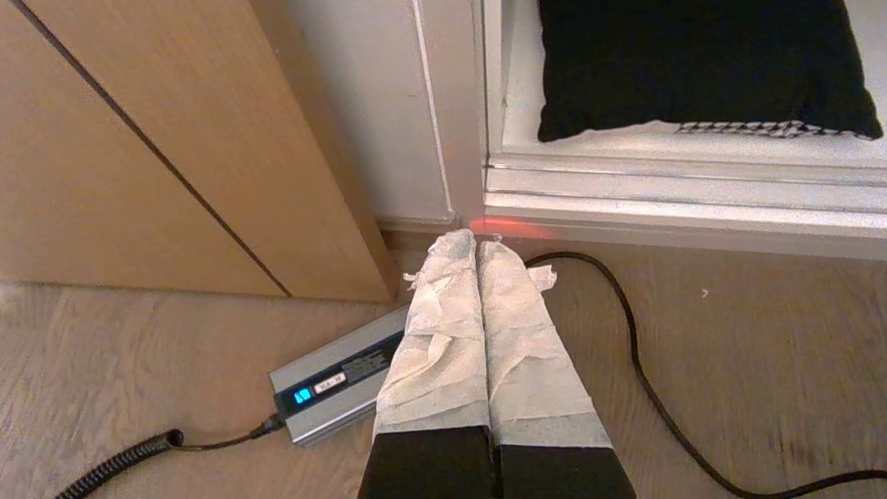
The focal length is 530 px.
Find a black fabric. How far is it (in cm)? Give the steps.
Location: (704, 51)
Edges: (545, 56), (858, 56)
Size in the image = 858 - 545 = 313 px
Physical size ≈ 40.4 cm
Distance from the camera = focal length · physical size / size in the image = 530 · 40.4 / 313 = 68.4 cm
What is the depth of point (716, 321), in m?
0.726
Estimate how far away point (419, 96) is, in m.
0.560
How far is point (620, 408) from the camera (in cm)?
69.1
